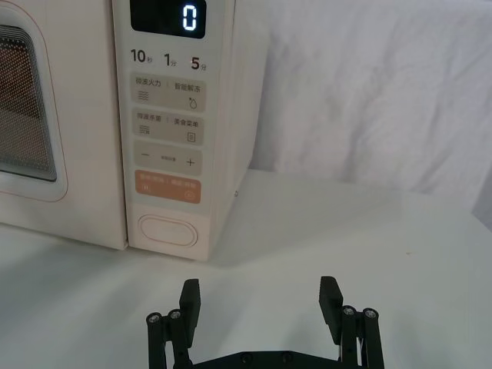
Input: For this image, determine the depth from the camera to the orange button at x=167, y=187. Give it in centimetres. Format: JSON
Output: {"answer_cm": 25.8}
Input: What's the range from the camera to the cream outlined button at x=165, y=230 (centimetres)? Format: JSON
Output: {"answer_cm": 27.9}
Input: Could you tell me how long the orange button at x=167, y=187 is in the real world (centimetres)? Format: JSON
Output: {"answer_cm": 5.8}
